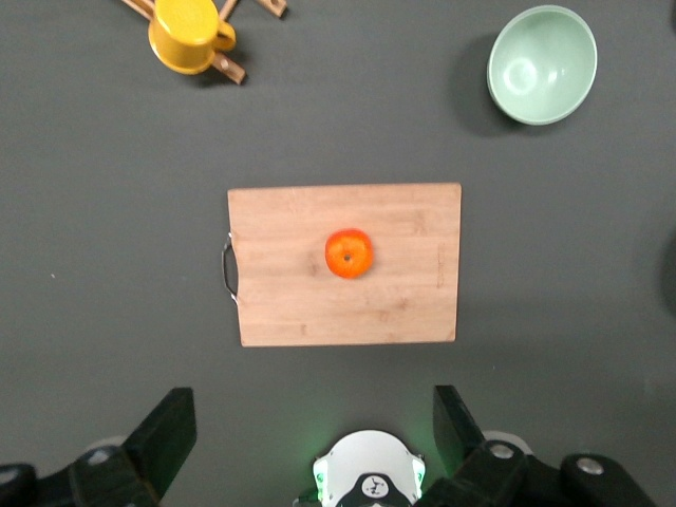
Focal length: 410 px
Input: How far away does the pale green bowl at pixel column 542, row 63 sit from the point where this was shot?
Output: ~54cm.
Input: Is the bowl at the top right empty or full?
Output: Empty
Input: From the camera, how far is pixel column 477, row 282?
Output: ~62cm.
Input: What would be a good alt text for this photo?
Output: A robot's view from above of a round orange fruit on a wooden board, with a yellow mug and a green bowl nearby on a grey surface.
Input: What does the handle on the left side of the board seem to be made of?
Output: The handle seems to be made of metal.
